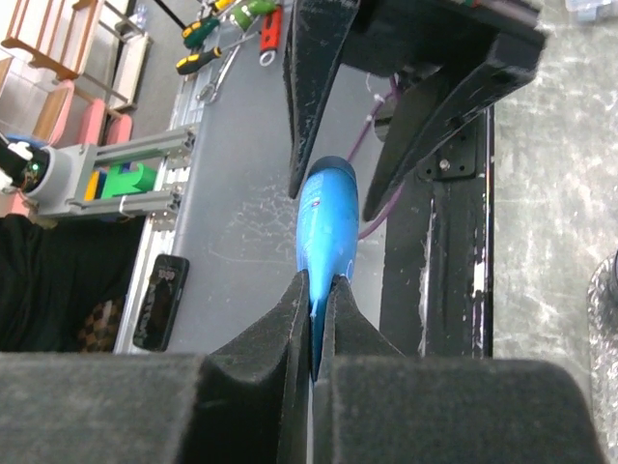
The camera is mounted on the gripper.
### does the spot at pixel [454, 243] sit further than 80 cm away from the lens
no

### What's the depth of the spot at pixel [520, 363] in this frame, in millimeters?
roughly 32 mm

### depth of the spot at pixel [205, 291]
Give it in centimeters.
roughly 64.8 cm

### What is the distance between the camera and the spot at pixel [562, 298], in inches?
roughly 15.7 in

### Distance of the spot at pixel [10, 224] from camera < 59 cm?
no

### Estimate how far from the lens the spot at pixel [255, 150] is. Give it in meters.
roughly 0.686 m

